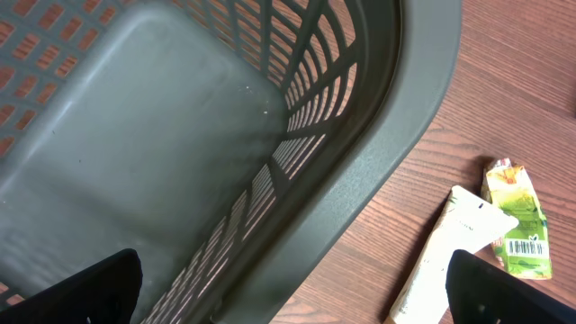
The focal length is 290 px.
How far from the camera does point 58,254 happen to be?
0.362 metres

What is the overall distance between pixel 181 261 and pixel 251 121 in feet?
0.647

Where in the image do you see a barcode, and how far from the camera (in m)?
(522, 246), 0.345 m

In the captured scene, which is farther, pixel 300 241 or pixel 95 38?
pixel 95 38

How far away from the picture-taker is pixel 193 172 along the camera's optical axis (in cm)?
36.6

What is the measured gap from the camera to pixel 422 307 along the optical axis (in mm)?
357

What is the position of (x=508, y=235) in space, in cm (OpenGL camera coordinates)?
(26.7, -8.8, -35.2)

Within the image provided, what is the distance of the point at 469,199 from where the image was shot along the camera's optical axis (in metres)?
0.369

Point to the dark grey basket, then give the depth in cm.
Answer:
(396,136), 8.9 cm

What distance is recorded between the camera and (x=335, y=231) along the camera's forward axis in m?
0.091

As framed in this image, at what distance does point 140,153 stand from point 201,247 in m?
0.139

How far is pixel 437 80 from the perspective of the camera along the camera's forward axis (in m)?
0.088

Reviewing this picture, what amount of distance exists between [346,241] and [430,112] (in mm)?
316

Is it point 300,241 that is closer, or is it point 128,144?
point 300,241

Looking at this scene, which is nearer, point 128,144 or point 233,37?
point 233,37

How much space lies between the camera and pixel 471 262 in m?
0.080

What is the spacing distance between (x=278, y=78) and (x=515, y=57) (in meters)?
0.319

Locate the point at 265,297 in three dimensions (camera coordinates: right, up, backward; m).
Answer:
(-0.007, -0.042, -0.090)

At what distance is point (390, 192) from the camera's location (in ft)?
1.250
